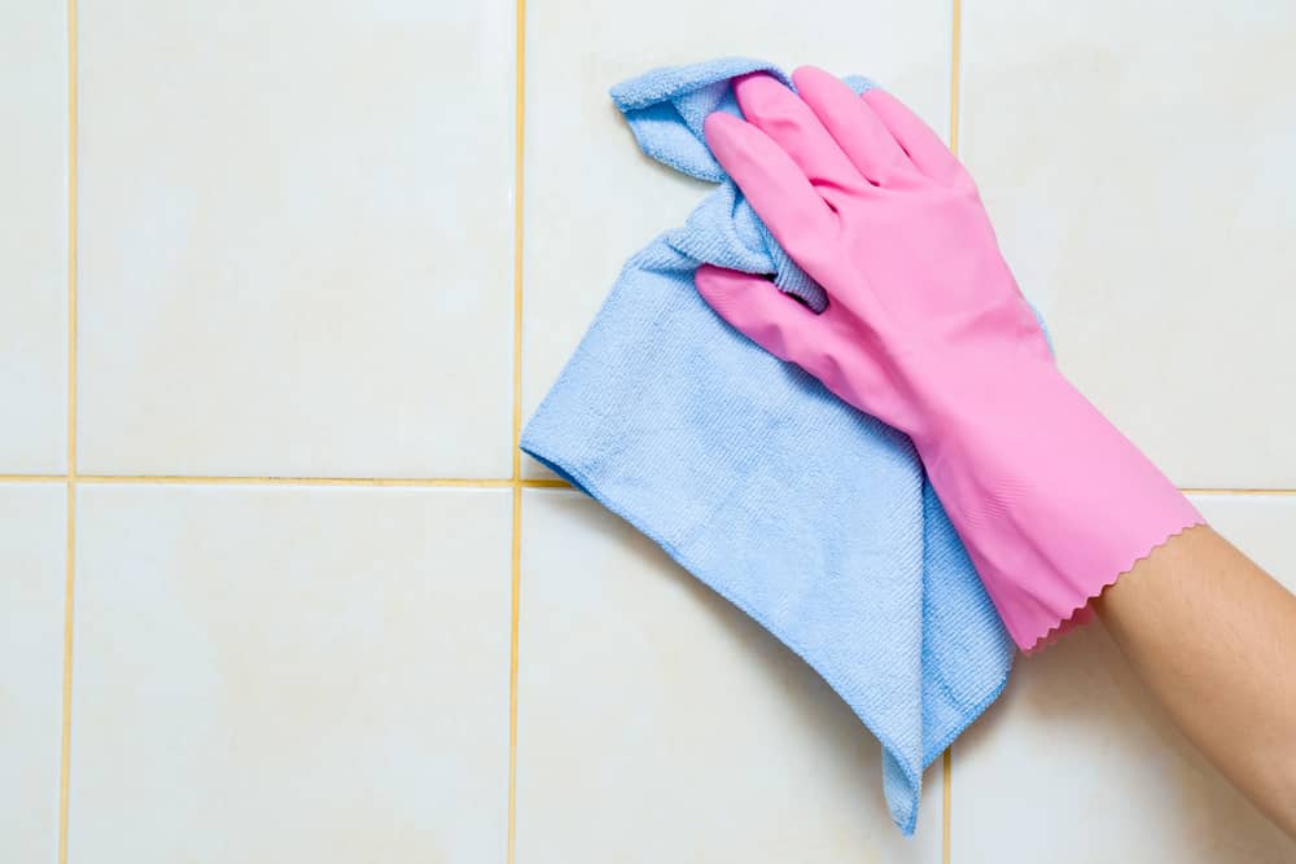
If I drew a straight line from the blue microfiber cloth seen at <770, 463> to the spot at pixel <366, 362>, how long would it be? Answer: 0.205 m.
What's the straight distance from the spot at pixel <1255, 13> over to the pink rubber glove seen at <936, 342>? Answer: 0.246 m.
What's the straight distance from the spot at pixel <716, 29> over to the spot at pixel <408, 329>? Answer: 0.210 m.
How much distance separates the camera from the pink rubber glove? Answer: 0.591 m.
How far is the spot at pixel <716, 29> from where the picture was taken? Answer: 0.651 m.
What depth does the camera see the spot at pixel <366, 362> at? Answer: 0.658 m.
